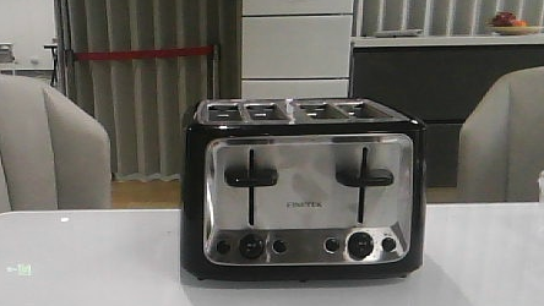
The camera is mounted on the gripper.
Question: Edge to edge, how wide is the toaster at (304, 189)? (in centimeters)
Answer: 25.5 cm

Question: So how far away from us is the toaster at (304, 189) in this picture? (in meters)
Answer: 0.623 m

